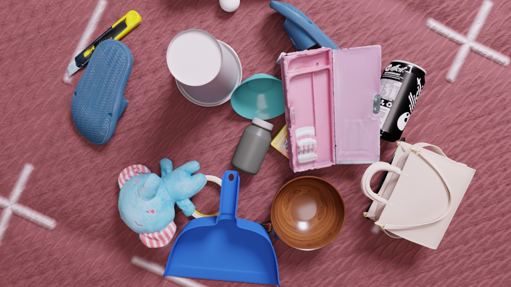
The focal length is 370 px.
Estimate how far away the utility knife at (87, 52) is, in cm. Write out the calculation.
Opposite edges: (68, 73), (139, 14)
True size across the view ≈ 18.4 cm
Apparent size = √((139 − 68)² + (73 − 14)²) = 92 px
Distance from the camera = focal length × true size / apparent size = 370 × 18.4 / 92 = 74.0 cm
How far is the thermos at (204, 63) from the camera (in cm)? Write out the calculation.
Opposite edges: (204, 30), (204, 106)
True size across the view ≈ 13.2 cm
Apparent size = 106 − 30 = 76 px
Distance from the camera = focal length × true size / apparent size = 370 × 13.2 / 76 = 64.3 cm
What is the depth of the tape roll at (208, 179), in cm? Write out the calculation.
Opposite edges: (213, 175), (198, 218)
True size across the view ≈ 9.4 cm
Apparent size = √((213 − 198)² + (218 − 175)²) = 46 px
Distance from the camera = focal length × true size / apparent size = 370 × 9.4 / 46 = 75.6 cm
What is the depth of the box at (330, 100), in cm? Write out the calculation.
Opposite edges: (328, 47), (328, 166)
True size across the view ≈ 22.3 cm
Apparent size = 166 − 47 = 119 px
Distance from the camera = focal length × true size / apparent size = 370 × 22.3 / 119 = 69.3 cm
